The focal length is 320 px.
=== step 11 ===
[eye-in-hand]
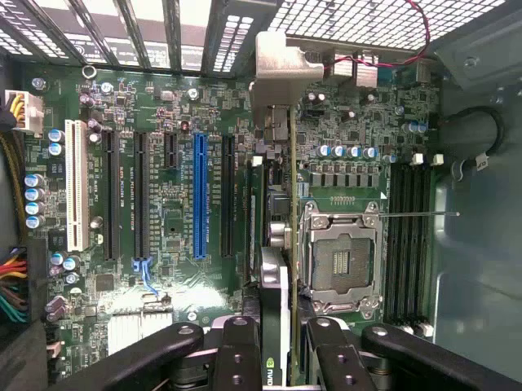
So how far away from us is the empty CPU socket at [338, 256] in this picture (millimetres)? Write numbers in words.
two hundred fifty-four millimetres
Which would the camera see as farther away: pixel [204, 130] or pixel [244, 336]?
pixel [204, 130]
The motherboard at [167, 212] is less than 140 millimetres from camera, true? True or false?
false
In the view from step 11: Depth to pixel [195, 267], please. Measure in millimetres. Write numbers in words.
two hundred fifty-one millimetres
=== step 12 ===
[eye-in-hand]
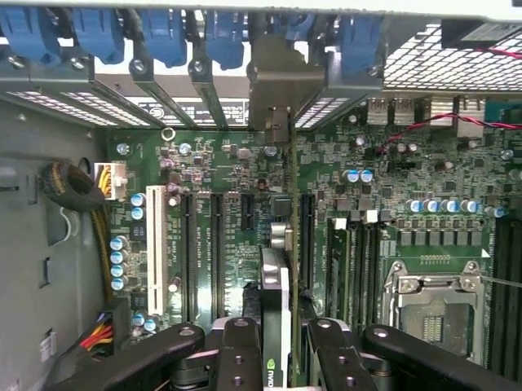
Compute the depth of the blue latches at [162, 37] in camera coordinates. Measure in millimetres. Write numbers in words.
ninety-seven millimetres
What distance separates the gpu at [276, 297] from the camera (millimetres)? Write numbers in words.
one hundred thirty-five millimetres
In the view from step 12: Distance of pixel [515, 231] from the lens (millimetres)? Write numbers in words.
two hundred thirty millimetres
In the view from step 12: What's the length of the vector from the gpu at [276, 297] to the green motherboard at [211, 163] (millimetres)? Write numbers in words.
one hundred sixteen millimetres
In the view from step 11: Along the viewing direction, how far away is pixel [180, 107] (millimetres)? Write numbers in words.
two hundred forty-three millimetres
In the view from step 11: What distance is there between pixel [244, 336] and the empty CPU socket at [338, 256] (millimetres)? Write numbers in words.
one hundred seventy-one millimetres
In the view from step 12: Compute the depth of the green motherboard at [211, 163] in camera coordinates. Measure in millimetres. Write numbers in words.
two hundred twenty-one millimetres
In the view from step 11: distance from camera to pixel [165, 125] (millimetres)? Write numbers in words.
two hundred forty-two millimetres
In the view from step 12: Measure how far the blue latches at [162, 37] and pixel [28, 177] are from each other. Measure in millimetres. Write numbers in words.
one hundred four millimetres
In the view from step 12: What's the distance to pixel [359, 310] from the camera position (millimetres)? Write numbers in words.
two hundred thirty millimetres
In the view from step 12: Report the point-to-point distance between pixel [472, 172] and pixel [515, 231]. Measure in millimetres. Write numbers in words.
fifty-four millimetres
